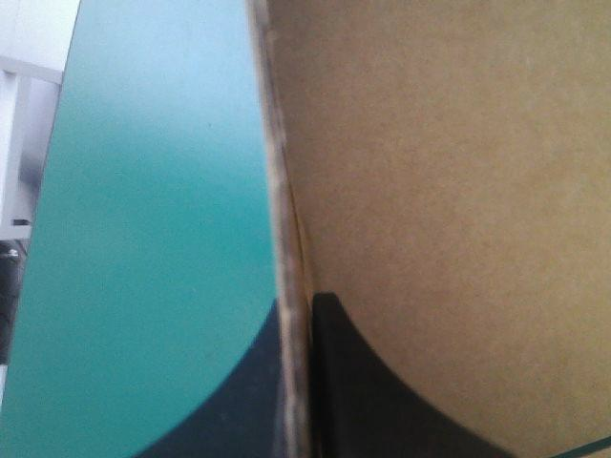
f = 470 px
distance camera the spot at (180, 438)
The spot at (180, 438) sits about 6.3 centimetres away.
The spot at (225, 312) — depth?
Roughly 33.8 centimetres from the viewpoint.
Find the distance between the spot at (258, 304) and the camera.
About 32.4 centimetres.
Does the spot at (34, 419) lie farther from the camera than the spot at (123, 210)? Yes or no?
Yes
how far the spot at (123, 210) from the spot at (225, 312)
Looks like 13.4 centimetres.
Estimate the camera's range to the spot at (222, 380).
Roughly 33.9 centimetres.
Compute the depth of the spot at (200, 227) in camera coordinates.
Maybe 35.2 centimetres.
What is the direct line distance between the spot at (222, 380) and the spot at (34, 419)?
Estimated: 25.2 centimetres.
